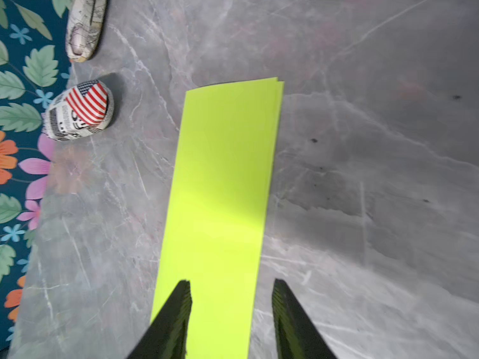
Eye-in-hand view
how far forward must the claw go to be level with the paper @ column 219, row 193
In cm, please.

10.2cm

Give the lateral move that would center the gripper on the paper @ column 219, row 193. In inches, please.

Left by 0.5in

